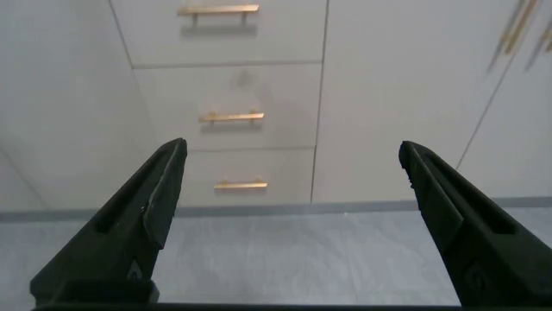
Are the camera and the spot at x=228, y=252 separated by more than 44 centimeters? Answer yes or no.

yes

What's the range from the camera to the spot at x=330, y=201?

approx. 90.6 centimeters

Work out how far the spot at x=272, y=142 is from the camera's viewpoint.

approx. 73.1 centimeters

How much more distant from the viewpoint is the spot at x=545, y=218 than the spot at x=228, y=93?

approx. 32.5 centimeters

